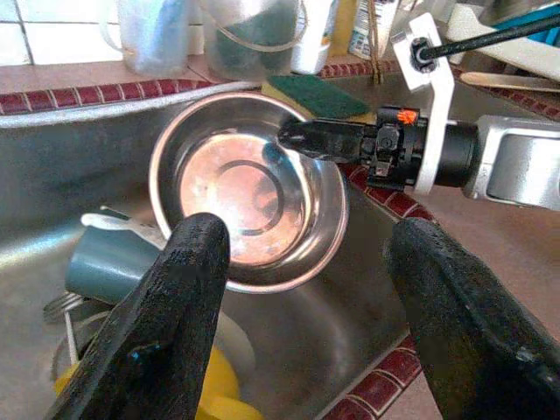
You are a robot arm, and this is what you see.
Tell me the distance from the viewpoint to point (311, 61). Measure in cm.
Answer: 45.3 centimeters
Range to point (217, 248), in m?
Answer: 0.092 meters
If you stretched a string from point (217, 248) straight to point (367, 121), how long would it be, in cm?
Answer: 28.5 centimeters
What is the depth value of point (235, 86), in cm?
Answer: 37.2 centimeters
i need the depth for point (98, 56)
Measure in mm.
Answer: 367 millimeters
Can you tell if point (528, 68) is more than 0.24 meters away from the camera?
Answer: Yes
